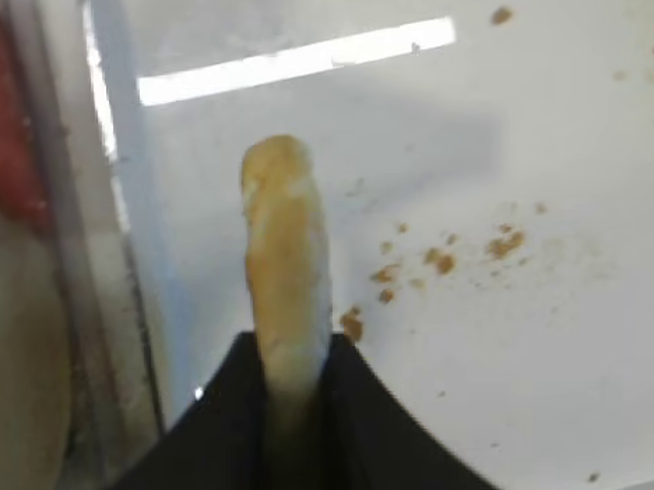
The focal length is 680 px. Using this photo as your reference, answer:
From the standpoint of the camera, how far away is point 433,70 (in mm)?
241

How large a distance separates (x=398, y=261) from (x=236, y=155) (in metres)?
0.069

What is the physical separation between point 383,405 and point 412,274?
158 millimetres

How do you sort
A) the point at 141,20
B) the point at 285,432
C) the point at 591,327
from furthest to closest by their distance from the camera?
the point at 591,327, the point at 141,20, the point at 285,432

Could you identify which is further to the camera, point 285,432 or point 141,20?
point 141,20

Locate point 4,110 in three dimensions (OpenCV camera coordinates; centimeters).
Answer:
(-8.2, -3.4, 16.9)

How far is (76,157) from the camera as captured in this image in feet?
0.749

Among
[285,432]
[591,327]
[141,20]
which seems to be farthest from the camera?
[591,327]

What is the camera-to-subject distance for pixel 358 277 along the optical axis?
244 mm

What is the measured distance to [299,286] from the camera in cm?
10.6

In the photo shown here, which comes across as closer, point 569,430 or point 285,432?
point 285,432

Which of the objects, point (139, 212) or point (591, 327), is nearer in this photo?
point (139, 212)

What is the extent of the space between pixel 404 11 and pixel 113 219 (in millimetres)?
124

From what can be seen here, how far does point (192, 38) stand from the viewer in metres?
0.228

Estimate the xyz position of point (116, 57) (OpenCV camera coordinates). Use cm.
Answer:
(-7.1, -6.3, 22.6)

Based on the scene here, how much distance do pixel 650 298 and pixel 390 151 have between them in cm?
11.1

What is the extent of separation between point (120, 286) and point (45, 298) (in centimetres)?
3.3

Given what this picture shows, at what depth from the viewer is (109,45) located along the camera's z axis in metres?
0.225

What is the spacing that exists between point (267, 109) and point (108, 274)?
7.9 cm

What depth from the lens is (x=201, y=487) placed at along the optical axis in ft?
0.233

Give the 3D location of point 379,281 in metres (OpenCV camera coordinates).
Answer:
(0.019, 0.013, 0.245)

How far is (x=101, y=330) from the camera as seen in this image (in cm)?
23.4

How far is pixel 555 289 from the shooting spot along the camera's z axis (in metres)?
0.256
